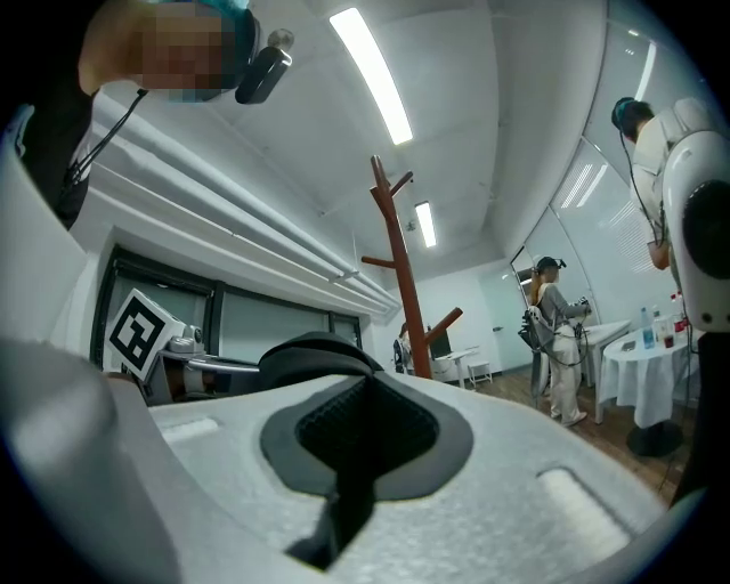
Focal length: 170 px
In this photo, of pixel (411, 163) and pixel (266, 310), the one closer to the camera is pixel (266, 310).
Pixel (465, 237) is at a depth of 4.14 m.
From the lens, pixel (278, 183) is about 1.97 m away.
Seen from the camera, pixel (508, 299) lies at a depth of 3.34 m.
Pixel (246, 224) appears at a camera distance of 1.09 m.
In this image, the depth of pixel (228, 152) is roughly 1.30 m.
